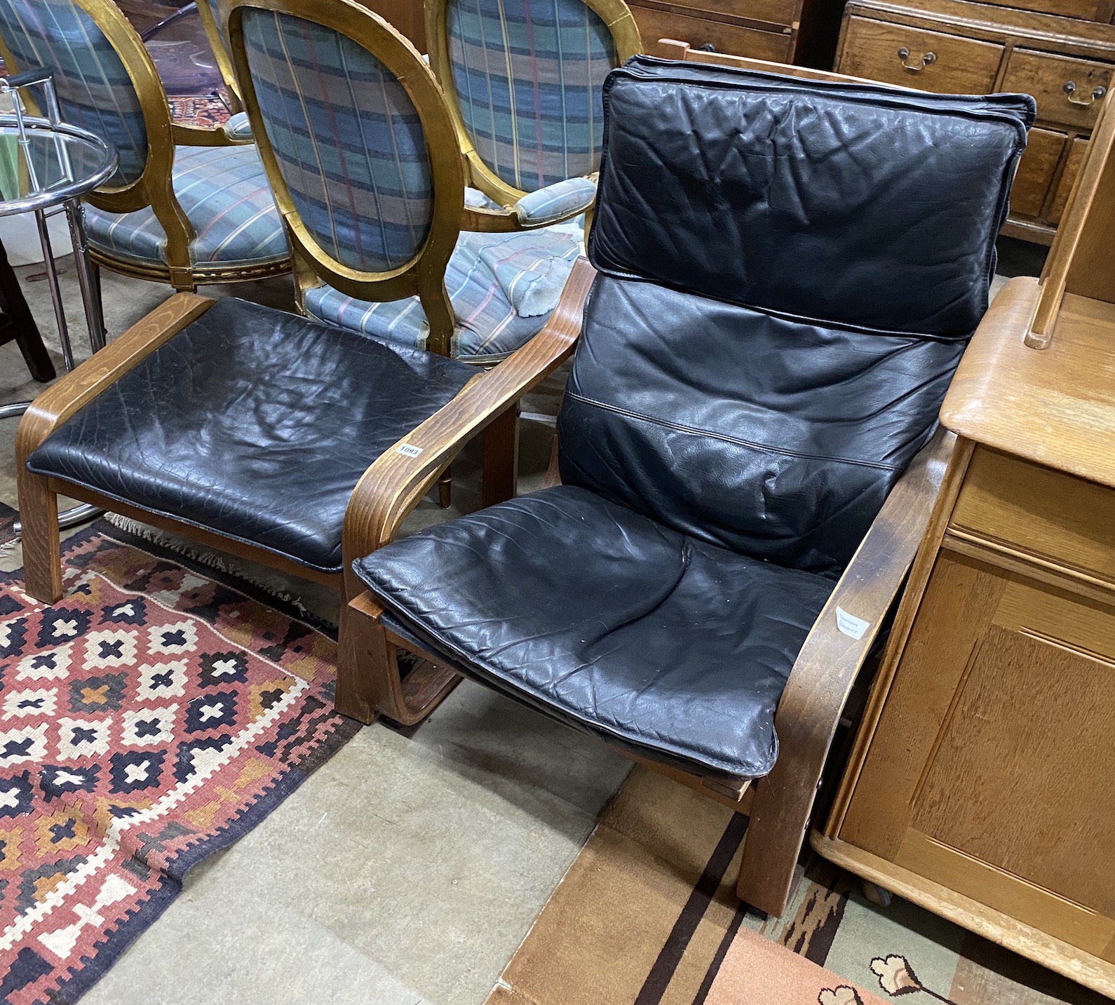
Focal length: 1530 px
I'd like the distance from the camera to the black leather seat cushion seen at (608, 623). Roughly is fine. Answer in a sentence.
In this image, the depth of the black leather seat cushion seen at (608, 623) is roughly 6 ft.
How long is it, the black leather seat cushion seen at (608, 623)? Roughly is fine. Answer in a sentence.
Tip to tip, the black leather seat cushion seen at (608, 623) measures about 2 ft.
How far does the bent plywood arm seen at (834, 678) lie from the point of view of this shot? Roughly is fine. Answer in a sentence.
The bent plywood arm seen at (834, 678) sits 6 ft from the camera.
How much is the distance from the bent plywood arm seen at (834, 678) to the black leather back cushion seen at (807, 192)? Roughly is fine. Answer in a sentence.
The 3D distance between the bent plywood arm seen at (834, 678) and the black leather back cushion seen at (807, 192) comes to 2 ft.
How far away from the viewer does the black leather back cushion seen at (807, 192) sit? Roughly is fine. Answer in a sentence.
The black leather back cushion seen at (807, 192) has a depth from the camera of 7 ft.
